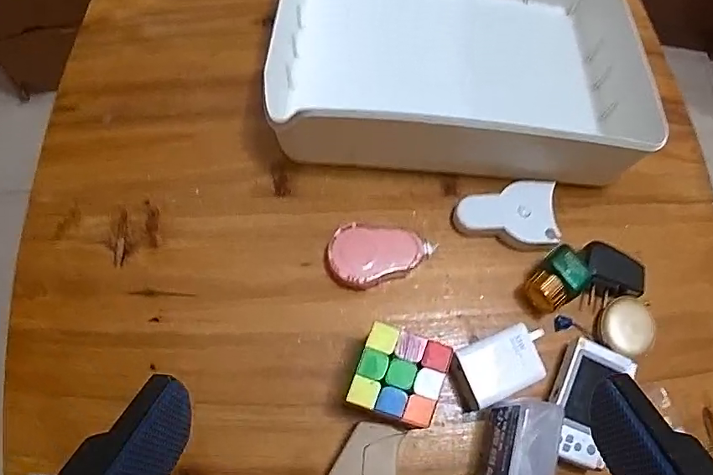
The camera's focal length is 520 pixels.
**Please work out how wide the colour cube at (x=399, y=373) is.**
0.052 m

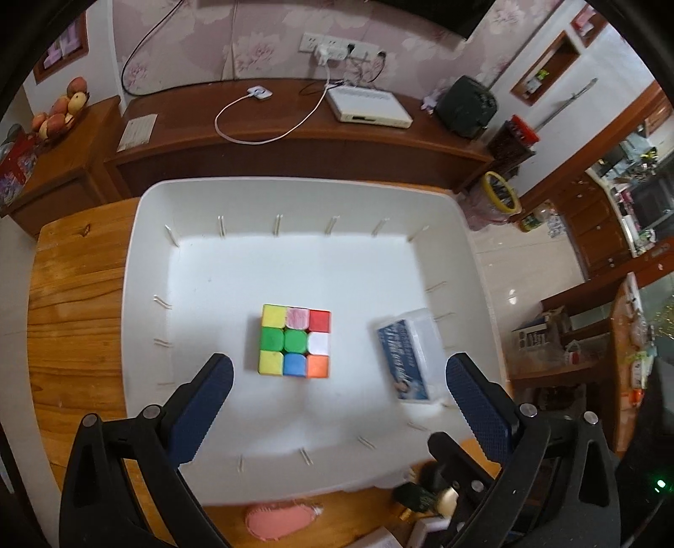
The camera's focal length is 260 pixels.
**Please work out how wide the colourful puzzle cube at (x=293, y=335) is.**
0.053 m

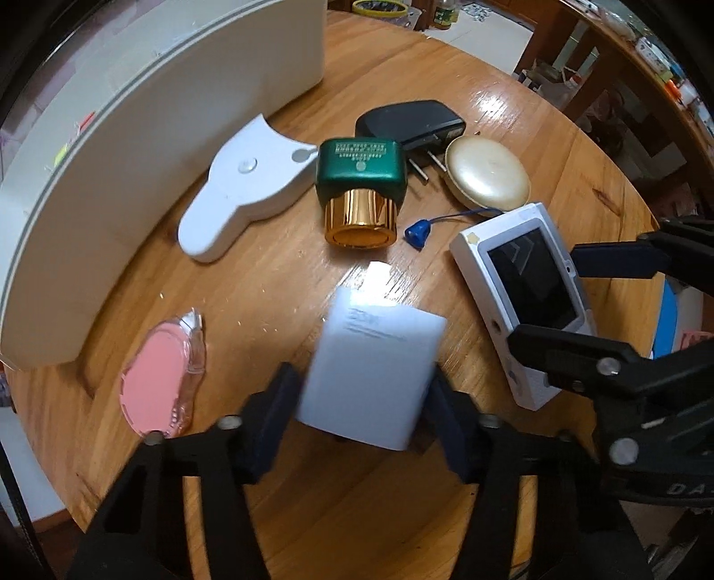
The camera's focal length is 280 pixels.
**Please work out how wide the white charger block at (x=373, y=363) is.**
0.045 m

